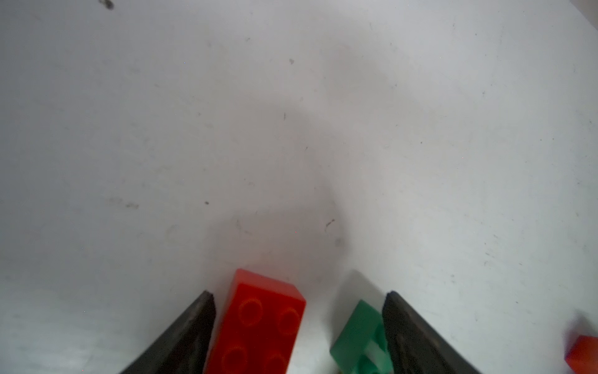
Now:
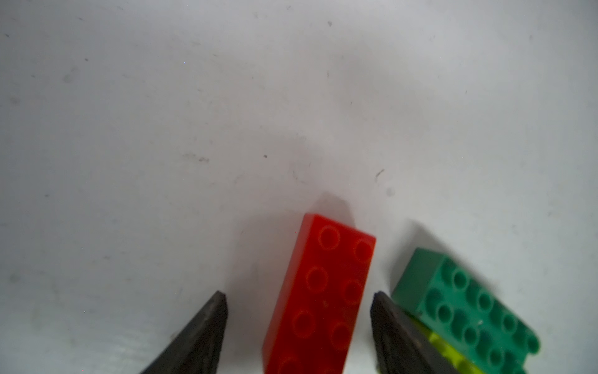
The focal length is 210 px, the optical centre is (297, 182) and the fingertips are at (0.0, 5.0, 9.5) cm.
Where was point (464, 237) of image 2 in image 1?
[406, 288]
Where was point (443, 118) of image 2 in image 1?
[397, 169]
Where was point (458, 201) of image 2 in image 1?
[404, 252]
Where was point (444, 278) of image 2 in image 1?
[378, 342]
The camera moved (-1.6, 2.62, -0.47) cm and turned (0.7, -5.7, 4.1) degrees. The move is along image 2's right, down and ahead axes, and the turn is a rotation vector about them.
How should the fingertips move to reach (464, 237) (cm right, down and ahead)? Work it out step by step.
Same point in image 1: (406, 288)
Lens distortion: small, but non-square pixels can throw off triangulation
Depth ≈ 12.6 cm
Right of the camera ≈ 10.0 cm
Down from the camera ≈ 3.1 cm
Offset = (right, down, depth) − fingertips = (10.0, 3.1, 12.6) − (0.0, 5.0, 9.5) = (10.0, -1.9, 3.1) cm
If I closed now, would that point be between the fingertips? no
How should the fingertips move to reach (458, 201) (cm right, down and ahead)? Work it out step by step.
Same point in image 1: (404, 252)
Lens distortion: small
Without the rotation = (404, 252) rotated by (-0.7, 5.7, -4.1) degrees = (438, 250)
Parallax in y = 250 − 201 = 49 px
Pixels from centre = 250 − 182 = 68 px
Depth = (focal length × move down − pixels from centre × move ahead) ÷ parallax = (210 × 2.62 − 68 × (-0.47)) ÷ 49 = (550.2 − (-31.96)) ÷ 49 = 582.16 ÷ 49 = 11.9 cm
Right of the camera = (x − centre x) × depth ÷ focal length = (458 − 297) × 11.9 ÷ 210 = 9.1 cm
Down from the camera = (y − centre y) × depth ÷ focal length = (201 − 182) × 11.9 ÷ 210 = 1.1 cm
Offset = (right, down, depth) − fingertips = (9.1, 1.1, 11.9) − (0.0, 5.0, 9.5) = (9.1, -3.9, 2.4) cm
If I closed now, would that point be between the fingertips? no
